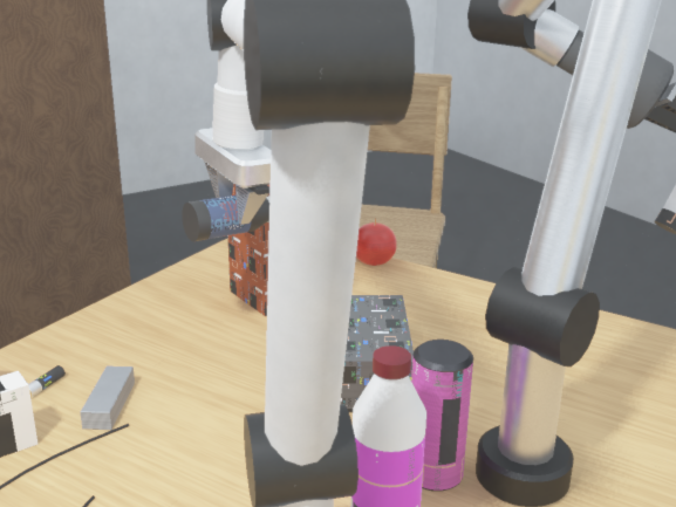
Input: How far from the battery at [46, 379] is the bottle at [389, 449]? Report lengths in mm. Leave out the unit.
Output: 441
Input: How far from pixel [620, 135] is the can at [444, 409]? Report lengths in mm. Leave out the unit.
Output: 272
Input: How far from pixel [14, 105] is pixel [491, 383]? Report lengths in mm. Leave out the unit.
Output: 870
